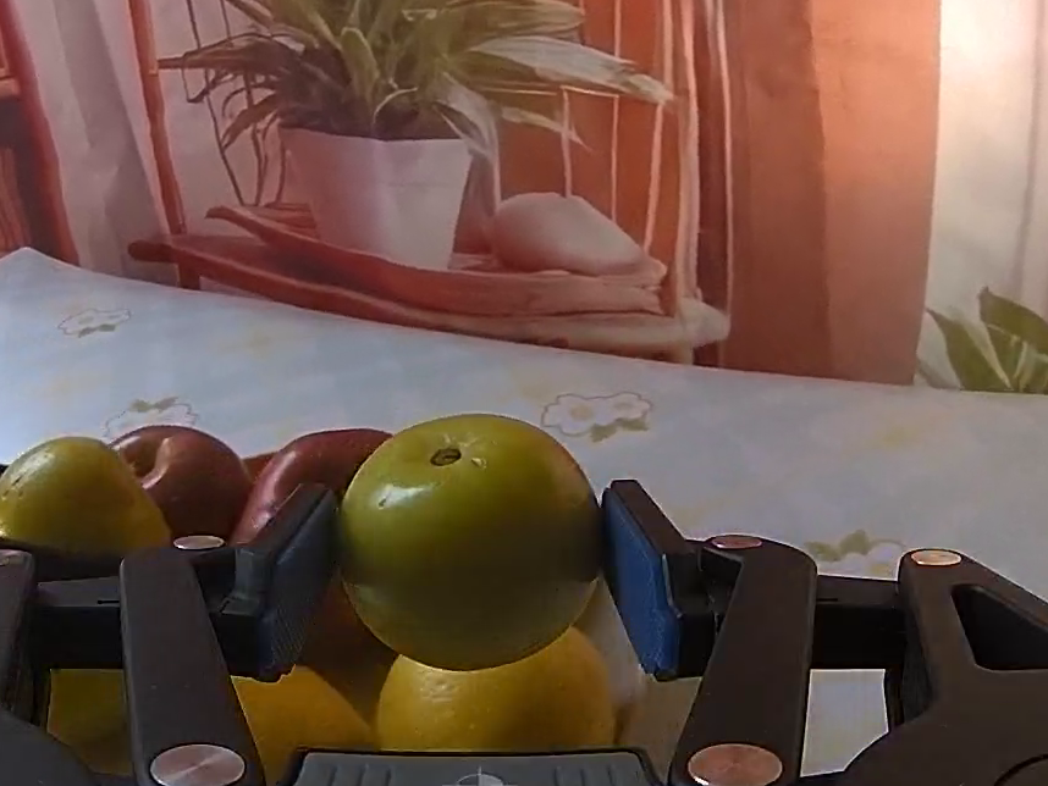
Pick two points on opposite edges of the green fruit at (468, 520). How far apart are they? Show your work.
Physical size ≈ 3.9 cm
Opposite edges: (461, 416), (479, 668)
Size in pixels = sqrt((479 - 461)^2 + (668 - 416)^2) = 253 px
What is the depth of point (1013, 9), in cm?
36.1
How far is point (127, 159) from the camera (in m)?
0.667
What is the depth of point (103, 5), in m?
0.602
